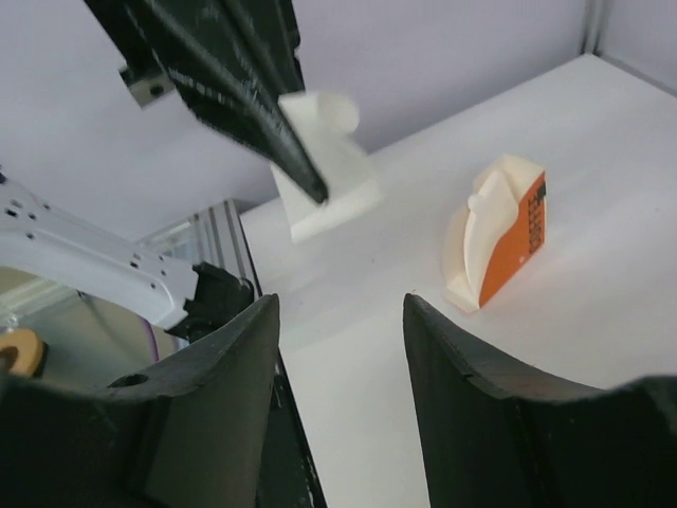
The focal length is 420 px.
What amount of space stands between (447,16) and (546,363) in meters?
0.542

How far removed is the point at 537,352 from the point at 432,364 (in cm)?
42.0

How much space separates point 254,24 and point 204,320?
361mm

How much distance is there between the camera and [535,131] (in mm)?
671

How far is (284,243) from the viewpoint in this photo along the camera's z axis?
669 mm

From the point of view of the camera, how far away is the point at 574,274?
0.505m

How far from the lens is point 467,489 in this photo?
76mm

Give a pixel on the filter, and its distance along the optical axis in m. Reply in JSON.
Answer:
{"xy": [323, 159], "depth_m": 0.147}

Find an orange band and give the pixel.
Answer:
(510, 252)

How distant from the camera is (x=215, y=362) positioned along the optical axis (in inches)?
3.39

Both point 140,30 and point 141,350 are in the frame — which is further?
point 141,350

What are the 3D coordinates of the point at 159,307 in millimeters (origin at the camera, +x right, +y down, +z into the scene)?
(-189, 52, 422)

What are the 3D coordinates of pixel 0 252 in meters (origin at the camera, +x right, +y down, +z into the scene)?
(-0.282, -0.003, 0.337)

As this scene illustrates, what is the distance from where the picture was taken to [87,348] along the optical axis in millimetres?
645

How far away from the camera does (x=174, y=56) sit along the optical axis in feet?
0.504

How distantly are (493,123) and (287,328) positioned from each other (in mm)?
490

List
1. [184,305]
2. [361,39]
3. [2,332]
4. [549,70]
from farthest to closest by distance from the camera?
[549,70], [2,332], [361,39], [184,305]

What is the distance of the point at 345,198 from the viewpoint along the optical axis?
0.156m

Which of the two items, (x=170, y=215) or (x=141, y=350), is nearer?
(x=141, y=350)
